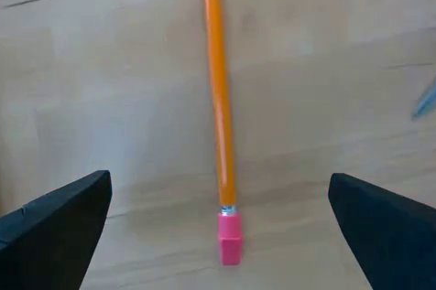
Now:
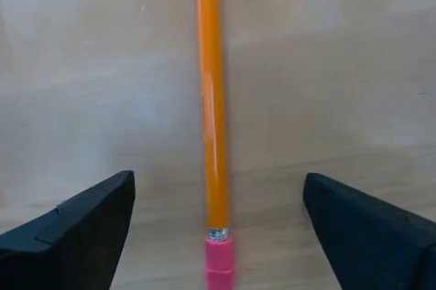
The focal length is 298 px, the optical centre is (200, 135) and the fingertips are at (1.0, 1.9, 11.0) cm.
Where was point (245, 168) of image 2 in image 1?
[249, 159]
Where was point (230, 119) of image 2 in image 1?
[235, 122]
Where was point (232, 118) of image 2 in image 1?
[236, 122]
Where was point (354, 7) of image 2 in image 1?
[323, 40]
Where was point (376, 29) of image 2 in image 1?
[339, 55]
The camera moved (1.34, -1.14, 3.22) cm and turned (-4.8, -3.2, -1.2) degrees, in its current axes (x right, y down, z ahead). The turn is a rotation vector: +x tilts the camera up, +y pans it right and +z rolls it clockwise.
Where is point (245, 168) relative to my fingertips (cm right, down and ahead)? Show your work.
Match in image 1: (249, 159)
Lens distortion: small
Without the rotation = (249, 159) rotated by (4.8, 3.2, 1.2) degrees = (266, 135)
Shift in y = 135 - 168 = -33 px
Pixels from centre = 135 - 135 = 0 px
Depth = (focal length · move down - pixels from centre · move ahead) / shift = (298 · (-1.14) - 0 · 3.22) / (-33) = (-339.72 - 0) / (-33) = -339.72 / (-33) = 10.3 cm
Right of the camera = (x - centre x) · depth / focal length = (245 - 200) · 10.3 / 298 = 1.6 cm
Down from the camera = (y - centre y) · depth / focal length = (168 - 135) · 10.3 / 298 = 1.1 cm
From the fingertips = (right, down, depth) - fingertips = (1.6, 1.1, 10.3) - (1.0, 1.9, 11.0) = (0.6, -0.8, -0.7) cm
Between the fingers? yes
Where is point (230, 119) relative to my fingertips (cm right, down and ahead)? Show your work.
Match in image 1: (235, 122)
Lens distortion: small
Without the rotation = (235, 122) rotated by (4.8, 3.2, 1.2) degrees = (253, 98)
Shift in x = 253 - 230 = 23 px
Pixels from centre = 253 - 200 = 53 px
Depth = (focal length · move right - pixels from centre · move ahead) / shift = (298 · 1.34 - 53 · 3.22) / 23 = (399.32 - 170.66) / 23 = 228.66 / 23 = 9.9 cm
Right of the camera = (x - centre x) · depth / focal length = (230 - 200) · 9.9 / 298 = 1.0 cm
Down from the camera = (y - centre y) · depth / focal length = (119 - 135) · 9.9 / 298 = -0.5 cm
From the fingertips = (right, down, depth) - fingertips = (1.0, -0.5, 9.9) - (1.0, 1.9, 11.0) = (0.0, -2.4, -1.1) cm
Between the fingers? no
